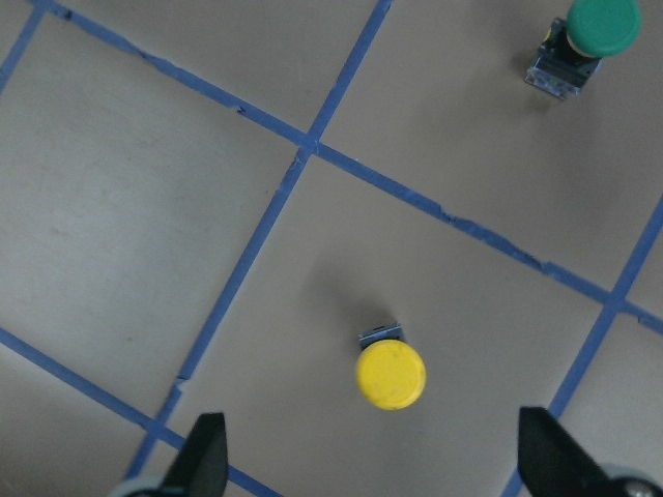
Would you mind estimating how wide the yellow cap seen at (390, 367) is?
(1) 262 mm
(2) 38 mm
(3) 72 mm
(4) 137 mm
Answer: (2) 38 mm
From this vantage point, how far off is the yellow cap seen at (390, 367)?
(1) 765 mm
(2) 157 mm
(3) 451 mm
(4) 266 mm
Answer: (4) 266 mm
